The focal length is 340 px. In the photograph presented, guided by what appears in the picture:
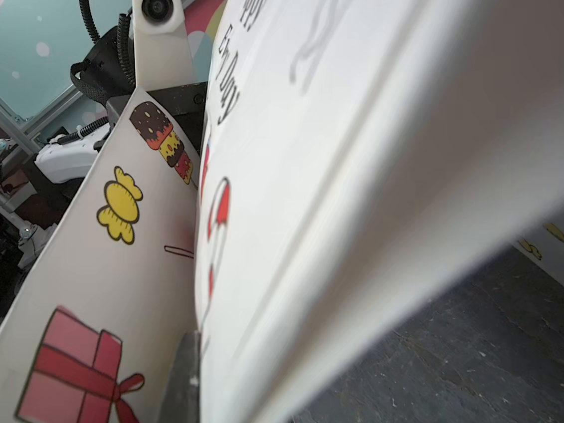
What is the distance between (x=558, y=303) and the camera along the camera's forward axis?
43.7 cm

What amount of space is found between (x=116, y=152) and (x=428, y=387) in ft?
1.396

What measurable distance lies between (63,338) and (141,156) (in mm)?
74

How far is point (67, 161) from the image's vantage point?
1.409ft

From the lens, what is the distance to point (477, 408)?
407 millimetres

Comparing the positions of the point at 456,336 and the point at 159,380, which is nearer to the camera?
the point at 159,380

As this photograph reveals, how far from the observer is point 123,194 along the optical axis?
11.5 centimetres

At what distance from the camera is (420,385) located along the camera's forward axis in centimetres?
43.7

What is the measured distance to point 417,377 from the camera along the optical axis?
1.457 feet

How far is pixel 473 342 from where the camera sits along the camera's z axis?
444 mm

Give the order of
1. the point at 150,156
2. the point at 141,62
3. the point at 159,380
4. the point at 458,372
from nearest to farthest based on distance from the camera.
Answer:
1. the point at 159,380
2. the point at 150,156
3. the point at 141,62
4. the point at 458,372

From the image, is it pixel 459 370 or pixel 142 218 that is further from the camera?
pixel 459 370

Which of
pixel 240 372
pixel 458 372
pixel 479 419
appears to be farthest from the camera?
pixel 458 372

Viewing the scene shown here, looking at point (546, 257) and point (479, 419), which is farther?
point (546, 257)

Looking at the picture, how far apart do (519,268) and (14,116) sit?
90.3 cm

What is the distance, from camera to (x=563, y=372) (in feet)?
1.317

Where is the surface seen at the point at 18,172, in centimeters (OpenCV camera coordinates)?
(-71.5, -9.2, 76.9)

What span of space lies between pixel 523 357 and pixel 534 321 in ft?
0.130

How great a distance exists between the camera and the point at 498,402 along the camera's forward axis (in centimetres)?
40.5

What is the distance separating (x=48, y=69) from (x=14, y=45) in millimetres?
77

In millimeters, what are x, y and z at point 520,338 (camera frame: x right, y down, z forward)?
(233, 117, 430)

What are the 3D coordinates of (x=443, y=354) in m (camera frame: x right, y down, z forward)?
(0.169, 0.145, 0.448)

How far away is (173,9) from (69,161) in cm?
32.6
